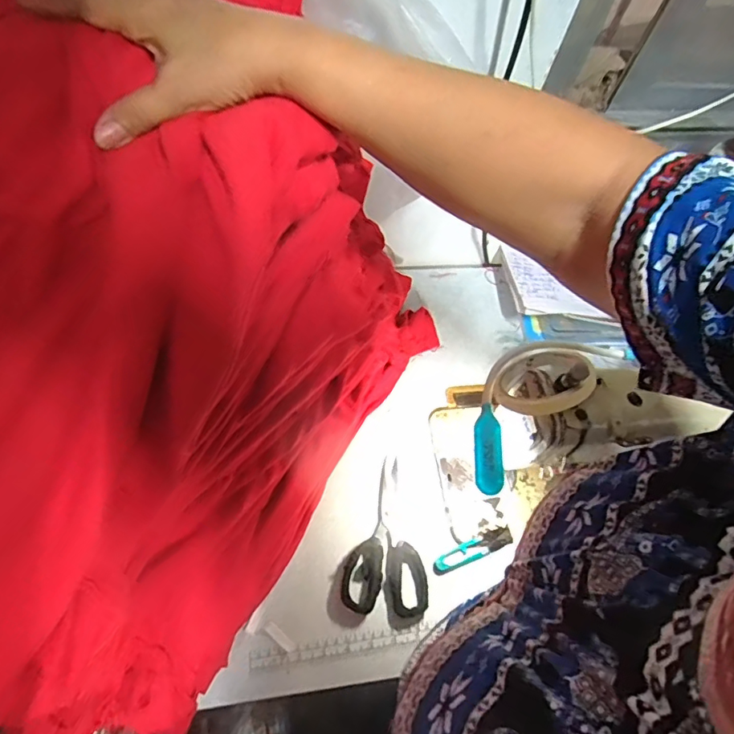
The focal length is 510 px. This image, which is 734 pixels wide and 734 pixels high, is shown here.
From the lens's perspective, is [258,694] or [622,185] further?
[258,694]

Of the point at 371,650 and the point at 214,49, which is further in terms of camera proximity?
the point at 371,650

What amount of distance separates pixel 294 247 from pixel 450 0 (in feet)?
0.940

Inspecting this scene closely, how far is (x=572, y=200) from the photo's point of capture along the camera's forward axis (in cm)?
29.4

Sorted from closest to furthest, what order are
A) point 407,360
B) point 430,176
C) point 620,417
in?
point 430,176
point 620,417
point 407,360

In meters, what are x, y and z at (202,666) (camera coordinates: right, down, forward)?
(-0.154, 0.281, 0.482)

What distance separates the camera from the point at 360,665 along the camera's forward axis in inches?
21.30

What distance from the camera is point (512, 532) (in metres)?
0.618

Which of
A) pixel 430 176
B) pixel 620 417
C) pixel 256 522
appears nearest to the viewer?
pixel 430 176

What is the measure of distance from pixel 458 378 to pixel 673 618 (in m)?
0.497

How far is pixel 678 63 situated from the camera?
0.721 metres

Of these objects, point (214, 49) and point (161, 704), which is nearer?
point (214, 49)

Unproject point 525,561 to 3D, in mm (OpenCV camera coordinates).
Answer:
(108, 133, 349)

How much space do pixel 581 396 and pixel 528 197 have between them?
0.213m

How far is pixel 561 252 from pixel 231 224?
20.0cm

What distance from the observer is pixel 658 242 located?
25.8cm

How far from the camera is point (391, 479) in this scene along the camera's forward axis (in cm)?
62.1

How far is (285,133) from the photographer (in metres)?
0.301

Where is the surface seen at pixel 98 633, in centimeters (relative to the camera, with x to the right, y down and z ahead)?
(-15.2, 15.1, 29.1)

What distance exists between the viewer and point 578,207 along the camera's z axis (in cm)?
29.4

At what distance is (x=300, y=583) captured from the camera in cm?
56.9

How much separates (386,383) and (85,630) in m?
0.456

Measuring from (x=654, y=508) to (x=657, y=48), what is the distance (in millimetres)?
685
